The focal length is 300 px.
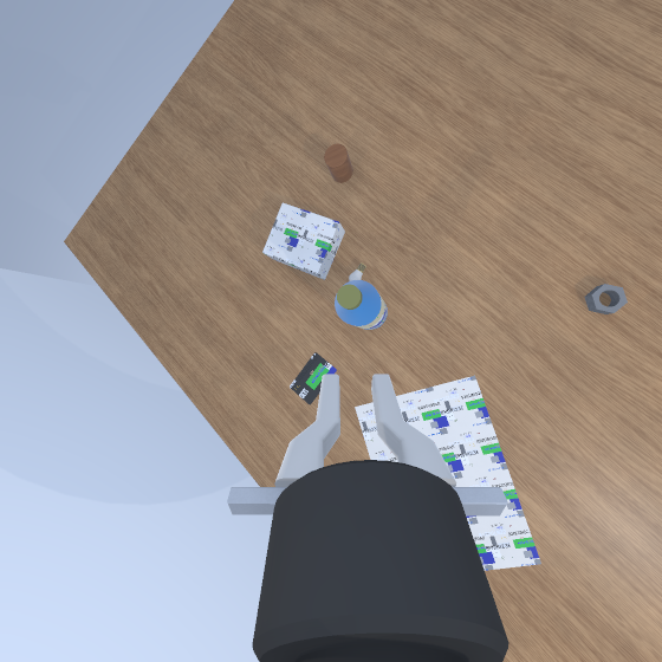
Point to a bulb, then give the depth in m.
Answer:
(357,273), 0.539 m

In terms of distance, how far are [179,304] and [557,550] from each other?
0.801 meters

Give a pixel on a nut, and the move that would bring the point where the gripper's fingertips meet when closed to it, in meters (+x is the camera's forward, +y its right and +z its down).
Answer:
(614, 294), offset (0.287, 0.403, -0.080)

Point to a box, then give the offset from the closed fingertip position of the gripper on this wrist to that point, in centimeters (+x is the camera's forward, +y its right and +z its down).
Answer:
(304, 240), offset (37.7, -6.0, -18.7)

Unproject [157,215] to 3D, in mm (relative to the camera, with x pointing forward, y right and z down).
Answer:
(685, -390, -260)

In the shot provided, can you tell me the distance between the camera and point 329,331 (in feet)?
1.865

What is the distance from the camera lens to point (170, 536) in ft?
1.721

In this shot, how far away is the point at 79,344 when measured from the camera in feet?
2.316

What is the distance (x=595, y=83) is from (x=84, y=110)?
2.508m

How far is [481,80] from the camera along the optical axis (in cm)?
51.8

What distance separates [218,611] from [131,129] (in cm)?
222.7

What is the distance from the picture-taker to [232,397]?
615 millimetres

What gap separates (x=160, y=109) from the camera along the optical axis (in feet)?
2.288

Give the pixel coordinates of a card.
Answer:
(311, 378)

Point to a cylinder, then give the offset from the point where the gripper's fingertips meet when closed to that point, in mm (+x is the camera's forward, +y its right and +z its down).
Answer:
(338, 163), offset (362, 0, -314)

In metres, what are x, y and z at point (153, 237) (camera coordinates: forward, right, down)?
(0.686, -0.401, -0.212)

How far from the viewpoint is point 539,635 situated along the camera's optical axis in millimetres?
461

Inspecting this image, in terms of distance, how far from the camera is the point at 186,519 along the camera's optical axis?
56.7cm

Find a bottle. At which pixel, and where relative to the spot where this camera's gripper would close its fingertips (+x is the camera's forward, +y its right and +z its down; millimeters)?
[365,307], offset (240, 33, -58)

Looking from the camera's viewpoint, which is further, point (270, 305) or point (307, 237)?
point (270, 305)

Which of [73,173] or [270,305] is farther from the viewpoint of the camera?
[73,173]

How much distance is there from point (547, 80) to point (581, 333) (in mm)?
411
